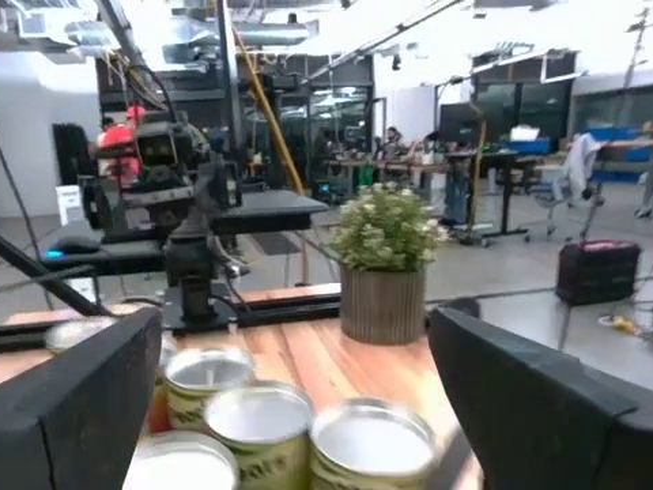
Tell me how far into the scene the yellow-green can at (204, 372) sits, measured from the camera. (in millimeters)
Approximately 313 mm
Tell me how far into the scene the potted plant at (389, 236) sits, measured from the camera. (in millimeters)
Approximately 628 mm
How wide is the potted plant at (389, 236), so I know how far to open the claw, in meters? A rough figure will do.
Approximately 0.13 m
